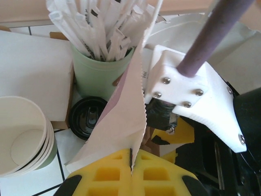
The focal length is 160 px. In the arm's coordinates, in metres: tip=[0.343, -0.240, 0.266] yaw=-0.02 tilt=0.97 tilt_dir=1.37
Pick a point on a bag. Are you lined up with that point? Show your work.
Bag: at (122, 122)
Going straight down, the gripper lands at: (99, 173)
Gap right in the image ≈ -0.007 m (as if seen from straight overhead; perspective puts the point's pixel right of the landing spot)
Gap up in the image ≈ 0.020 m
Image right, in the arm's axes = (cos(yaw), sin(yaw)) = (cos(-0.02), sin(-0.02)) = (1.000, -0.020)
Image up, in the arm's axes = (-sin(yaw), cos(yaw)) = (0.020, 1.000)
Move = gap right × image right + gap up × image up = -0.007 × (1.000, -0.020) + 0.020 × (0.020, 1.000) = (-0.007, 0.020) m
Target = tip + move = (0.343, -0.240) + (-0.007, 0.020) = (0.336, -0.220) m
Length of the move = √((-0.007)² + 0.020²) = 0.021 m
Lined up (within 0.02 m)? 0.021 ≥ 0.02, so no
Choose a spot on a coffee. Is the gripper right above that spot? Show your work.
Coffee: at (87, 119)
Going straight down, the gripper lands at: (99, 173)
Gap right in the image ≈ -0.033 m
Gap up in the image ≈ 0.104 m
Image right, in the arm's axes = (cos(yaw), sin(yaw)) = (cos(-0.02), sin(-0.02)) = (1.000, -0.020)
Image up, in the arm's axes = (-sin(yaw), cos(yaw)) = (0.020, 1.000)
Move = gap right × image right + gap up × image up = -0.033 × (1.000, -0.020) + 0.104 × (0.020, 1.000) = (-0.031, 0.105) m
Target = tip + move = (0.343, -0.240) + (-0.031, 0.105) = (0.312, -0.135) m
Length of the move = √((-0.031)² + 0.105²) = 0.109 m
Lined up (within 0.02 m)? 0.109 ≥ 0.02, so no
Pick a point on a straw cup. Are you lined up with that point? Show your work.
Straw cup: at (99, 77)
Going straight down, the gripper lands at: (99, 173)
Gap right in the image ≈ -0.019 m
Gap up in the image ≈ 0.151 m
Image right, in the arm's axes = (cos(yaw), sin(yaw)) = (cos(-0.02), sin(-0.02)) = (1.000, -0.020)
Image up, in the arm's axes = (-sin(yaw), cos(yaw)) = (0.020, 1.000)
Move = gap right × image right + gap up × image up = -0.019 × (1.000, -0.020) + 0.151 × (0.020, 1.000) = (-0.016, 0.151) m
Target = tip + move = (0.343, -0.240) + (-0.016, 0.151) = (0.327, -0.089) m
Length of the move = √((-0.016)² + 0.151²) = 0.152 m
Lined up (within 0.02 m)? 0.152 ≥ 0.02, so no
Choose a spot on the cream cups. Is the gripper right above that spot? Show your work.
Cream cups: at (22, 143)
Going straight down, the gripper lands at: (99, 173)
Gap right in the image ≈ -0.130 m
Gap up in the image ≈ 0.043 m
Image right, in the arm's axes = (cos(yaw), sin(yaw)) = (cos(-0.02), sin(-0.02)) = (1.000, -0.020)
Image up, in the arm's axes = (-sin(yaw), cos(yaw)) = (0.020, 1.000)
Move = gap right × image right + gap up × image up = -0.130 × (1.000, -0.020) + 0.043 × (0.020, 1.000) = (-0.129, 0.046) m
Target = tip + move = (0.343, -0.240) + (-0.129, 0.046) = (0.214, -0.194) m
Length of the move = √((-0.129)² + 0.046²) = 0.137 m
Lined up (within 0.02 m)? 0.137 ≥ 0.02, so no
